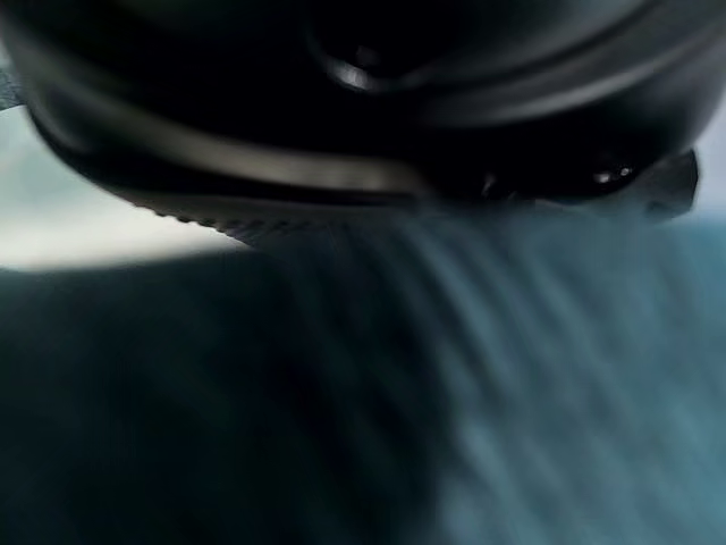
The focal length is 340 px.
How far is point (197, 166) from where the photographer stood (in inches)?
2.61

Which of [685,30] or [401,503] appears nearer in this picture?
[685,30]

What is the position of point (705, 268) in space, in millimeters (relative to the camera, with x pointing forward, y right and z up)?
(63, 60, 3)

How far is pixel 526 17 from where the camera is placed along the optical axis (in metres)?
0.076

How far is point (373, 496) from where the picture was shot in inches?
3.19

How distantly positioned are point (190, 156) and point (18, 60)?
0.099 ft

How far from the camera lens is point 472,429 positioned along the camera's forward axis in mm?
43

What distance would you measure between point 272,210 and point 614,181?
0.069 metres

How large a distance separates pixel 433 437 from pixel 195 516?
4.7 cm

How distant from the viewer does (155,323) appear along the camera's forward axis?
0.087m

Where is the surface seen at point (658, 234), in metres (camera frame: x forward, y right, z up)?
(0.065, 0.052, 0.010)

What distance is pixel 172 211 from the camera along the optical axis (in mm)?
72

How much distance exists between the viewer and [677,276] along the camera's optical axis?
0.061 metres

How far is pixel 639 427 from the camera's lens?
0.218ft

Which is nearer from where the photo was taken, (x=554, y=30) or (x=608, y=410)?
(x=554, y=30)

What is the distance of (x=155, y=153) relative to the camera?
0.065m

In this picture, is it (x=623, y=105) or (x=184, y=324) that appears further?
(x=184, y=324)

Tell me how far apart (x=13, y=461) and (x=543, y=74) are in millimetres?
81

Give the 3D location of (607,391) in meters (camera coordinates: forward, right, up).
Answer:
(0.075, 0.050, -0.023)

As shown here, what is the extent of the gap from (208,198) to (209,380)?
0.041 metres

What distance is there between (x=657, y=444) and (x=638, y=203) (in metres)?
0.045
